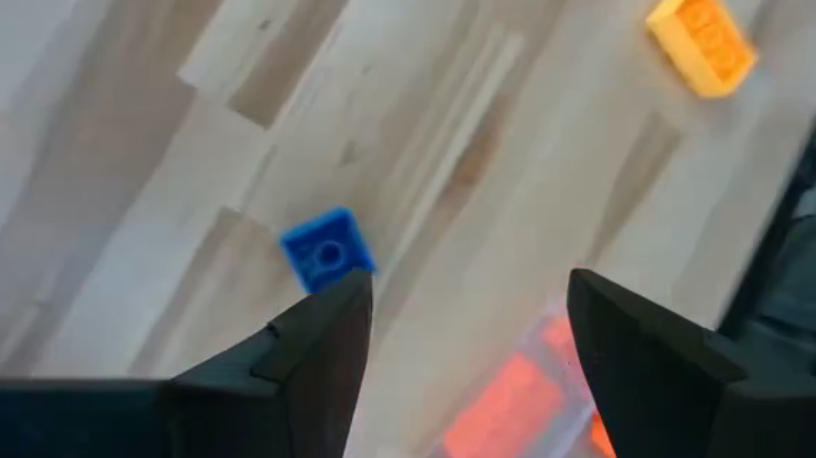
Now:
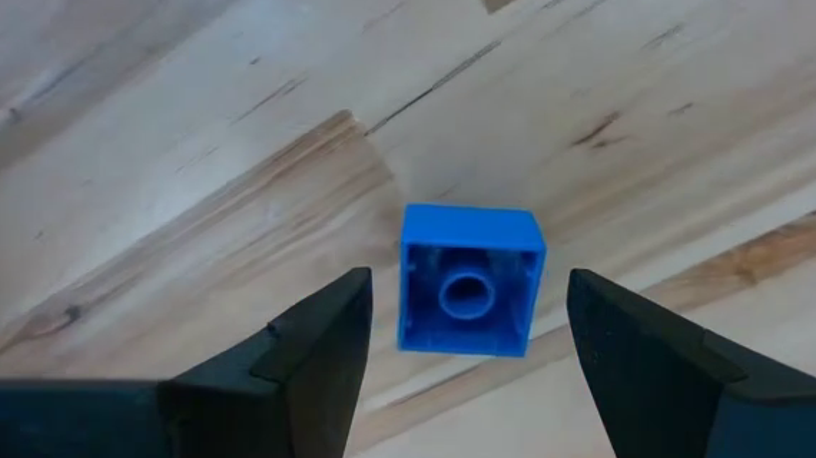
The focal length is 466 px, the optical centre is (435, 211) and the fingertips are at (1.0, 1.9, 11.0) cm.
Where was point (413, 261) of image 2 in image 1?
[294, 252]
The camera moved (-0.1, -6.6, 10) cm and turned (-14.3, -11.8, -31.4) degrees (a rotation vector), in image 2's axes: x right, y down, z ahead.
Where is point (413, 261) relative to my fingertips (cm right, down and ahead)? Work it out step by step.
Match in image 1: (294, 252)
Lens distortion: small
With the camera's turn undone = (294, 252) rotated by (14.3, 11.8, 31.4) degrees = (418, 88)
Shift in y = 88 - 261 = -173 px
Pixels from centre = 88 - 211 = -123 px
Depth = (focal length · move down - pixels from centre · move ahead) / shift = (466 · (-6.6) - (-123) · 10) / (-173) = (-3075.6 - (-1230)) / (-173) = -1845.6 / (-173) = 10.7 cm
Right of the camera = (x - centre x) · depth / focal length = (413 - 435) · 10.7 / 466 = -0.5 cm
Down from the camera = (y - centre y) · depth / focal length = (261 - 211) · 10.7 / 466 = 1.1 cm
From the fingertips = (right, down, depth) - fingertips = (-0.5, 1.1, 10.7) - (1.0, 1.9, 11.0) = (-1.5, -0.8, -0.3) cm
Would closing now pinch that exact spot? yes
